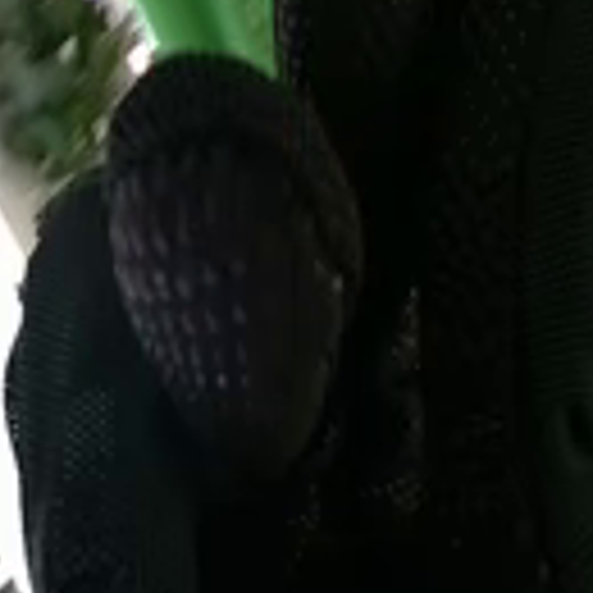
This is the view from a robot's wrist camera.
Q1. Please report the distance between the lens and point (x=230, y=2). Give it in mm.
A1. 1357 millimetres

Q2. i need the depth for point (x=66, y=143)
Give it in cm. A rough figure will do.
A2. 245 centimetres

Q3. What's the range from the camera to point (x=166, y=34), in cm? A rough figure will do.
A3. 133 centimetres

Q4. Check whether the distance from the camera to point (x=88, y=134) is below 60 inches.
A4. no

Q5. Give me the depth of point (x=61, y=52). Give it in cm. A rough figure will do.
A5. 236 centimetres

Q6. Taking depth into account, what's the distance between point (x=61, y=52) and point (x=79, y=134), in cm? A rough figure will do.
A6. 24 centimetres

